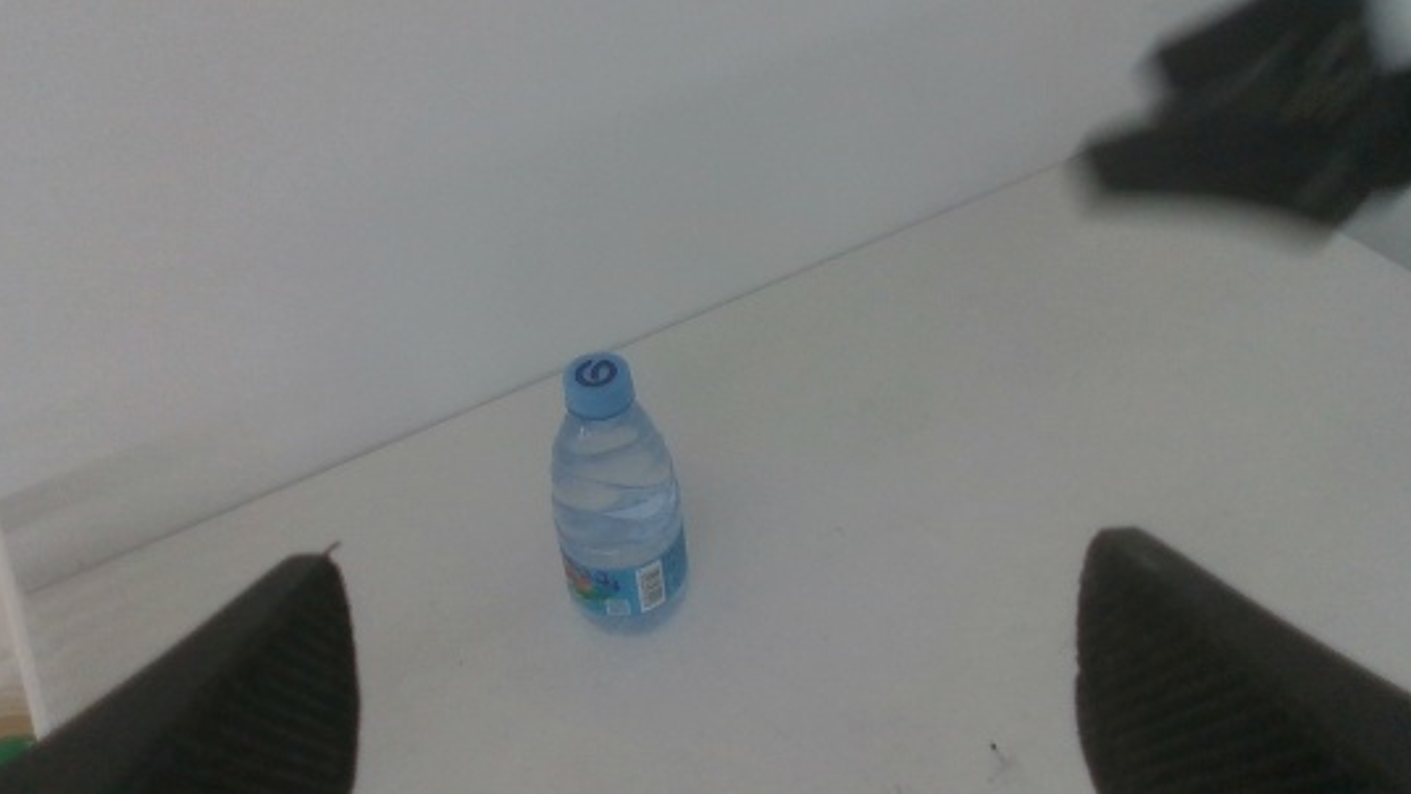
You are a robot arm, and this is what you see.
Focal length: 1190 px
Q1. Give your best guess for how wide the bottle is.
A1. roughly 2 in

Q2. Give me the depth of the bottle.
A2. roughly 22 in

